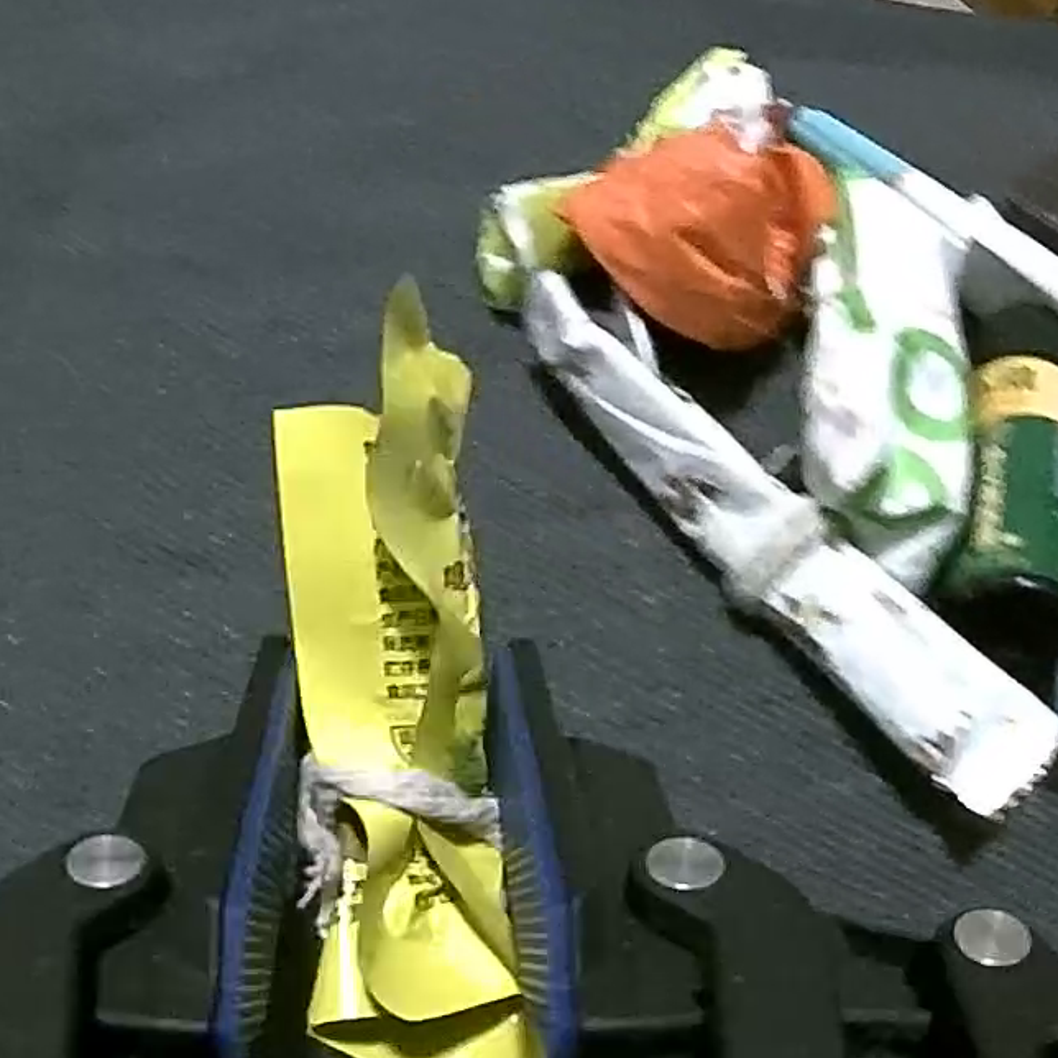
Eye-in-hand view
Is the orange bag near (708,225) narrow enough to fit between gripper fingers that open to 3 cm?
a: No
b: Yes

a

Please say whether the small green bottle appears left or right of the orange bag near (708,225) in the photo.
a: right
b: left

a

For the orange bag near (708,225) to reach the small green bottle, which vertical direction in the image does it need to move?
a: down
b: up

a

